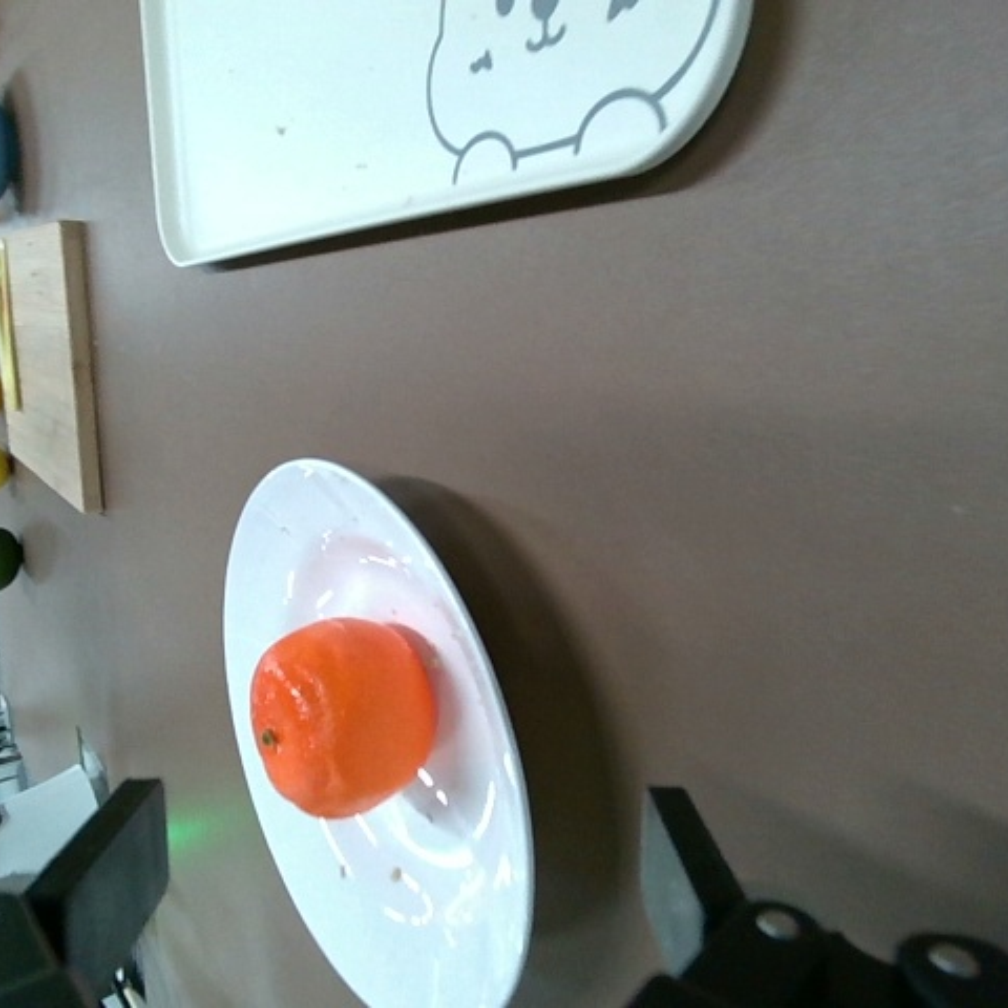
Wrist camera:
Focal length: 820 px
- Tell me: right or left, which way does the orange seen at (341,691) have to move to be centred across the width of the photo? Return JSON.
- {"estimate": "right"}
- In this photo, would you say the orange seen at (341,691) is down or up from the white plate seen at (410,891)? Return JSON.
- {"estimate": "up"}
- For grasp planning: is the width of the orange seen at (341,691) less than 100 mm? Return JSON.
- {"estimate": true}
